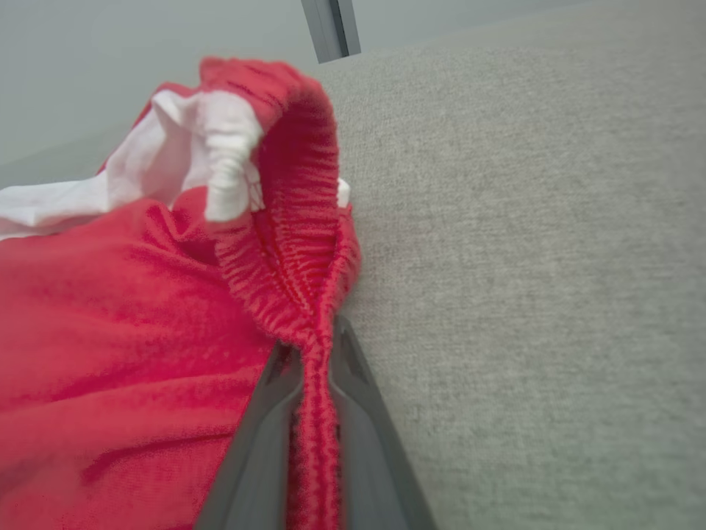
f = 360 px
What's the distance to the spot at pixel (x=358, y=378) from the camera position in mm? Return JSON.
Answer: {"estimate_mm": 74}
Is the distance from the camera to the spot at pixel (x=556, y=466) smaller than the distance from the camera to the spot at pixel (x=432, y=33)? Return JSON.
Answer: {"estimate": true}
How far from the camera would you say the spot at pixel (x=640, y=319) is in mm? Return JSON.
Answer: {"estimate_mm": 88}
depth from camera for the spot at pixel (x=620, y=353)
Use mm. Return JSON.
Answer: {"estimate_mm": 84}
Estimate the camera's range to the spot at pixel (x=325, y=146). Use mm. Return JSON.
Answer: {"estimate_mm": 94}
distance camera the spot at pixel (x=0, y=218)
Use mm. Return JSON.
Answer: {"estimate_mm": 149}
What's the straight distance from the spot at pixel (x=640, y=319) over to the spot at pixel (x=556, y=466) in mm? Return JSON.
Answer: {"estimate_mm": 41}
